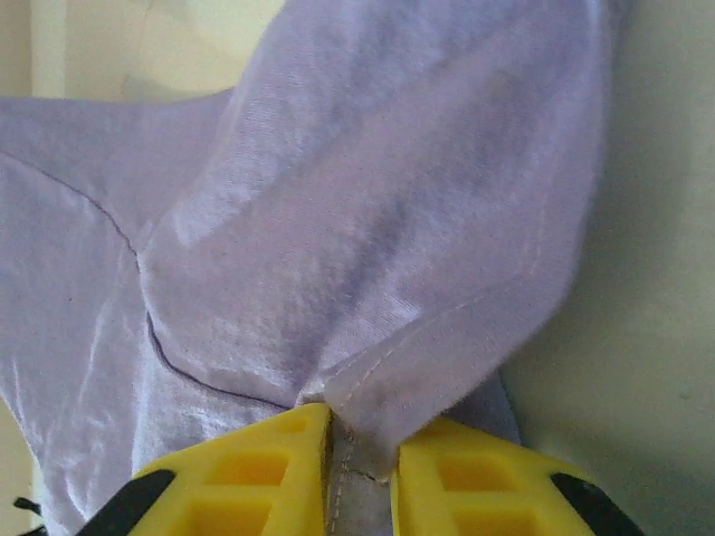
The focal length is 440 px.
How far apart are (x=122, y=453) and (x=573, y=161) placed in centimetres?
18.9

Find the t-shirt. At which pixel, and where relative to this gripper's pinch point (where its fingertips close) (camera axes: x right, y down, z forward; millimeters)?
(370, 225), offset (2, -44, 14)

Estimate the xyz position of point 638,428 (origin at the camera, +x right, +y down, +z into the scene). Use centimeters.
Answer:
(5.3, 3.0, 8.1)

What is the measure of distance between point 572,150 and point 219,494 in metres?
0.089

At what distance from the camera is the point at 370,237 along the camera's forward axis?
4.28 inches

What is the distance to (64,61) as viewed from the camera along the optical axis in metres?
0.405

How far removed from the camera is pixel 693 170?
7.4 centimetres

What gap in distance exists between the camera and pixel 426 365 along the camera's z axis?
9.1cm

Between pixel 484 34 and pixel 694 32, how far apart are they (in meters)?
0.038

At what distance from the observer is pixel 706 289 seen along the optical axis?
0.239 ft

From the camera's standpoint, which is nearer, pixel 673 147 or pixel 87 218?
pixel 673 147

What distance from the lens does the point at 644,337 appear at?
80mm

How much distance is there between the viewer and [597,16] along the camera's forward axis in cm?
8.2

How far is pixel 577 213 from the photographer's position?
8.7cm

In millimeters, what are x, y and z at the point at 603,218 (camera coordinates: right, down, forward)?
(48, -10, 84)

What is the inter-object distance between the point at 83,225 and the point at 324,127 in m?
0.181

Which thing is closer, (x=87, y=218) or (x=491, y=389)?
(x=491, y=389)

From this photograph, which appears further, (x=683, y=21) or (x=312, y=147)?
(x=312, y=147)
